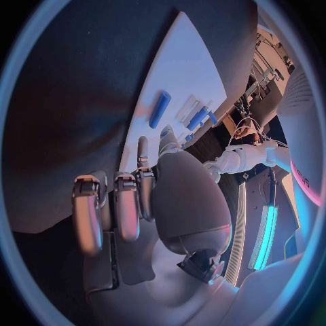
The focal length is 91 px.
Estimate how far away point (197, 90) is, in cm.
14.8
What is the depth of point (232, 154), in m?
0.345
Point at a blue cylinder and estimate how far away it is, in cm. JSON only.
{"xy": [160, 109], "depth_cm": 11.4}
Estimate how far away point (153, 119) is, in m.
0.126
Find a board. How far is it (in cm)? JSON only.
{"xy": [179, 61], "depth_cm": 8.1}
